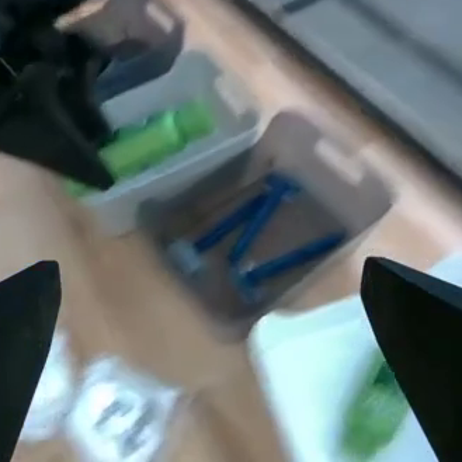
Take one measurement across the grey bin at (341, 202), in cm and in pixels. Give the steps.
True size ≈ 20.1 cm
Edges: (181, 280), (351, 150)
Size in the image = √((351 − 181)² + (280 − 150)²) = 214 px
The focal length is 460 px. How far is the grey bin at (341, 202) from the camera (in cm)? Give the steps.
Depth = focal length × true size / size in the image = 460 × 20.1 / 214 = 43.2 cm
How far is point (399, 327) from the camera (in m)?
0.10
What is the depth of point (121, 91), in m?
0.50
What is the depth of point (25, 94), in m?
0.24
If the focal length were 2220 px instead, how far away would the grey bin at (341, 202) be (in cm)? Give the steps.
Depth = focal length × true size / size in the image = 2220 × 20.1 / 214 = 208.5 cm
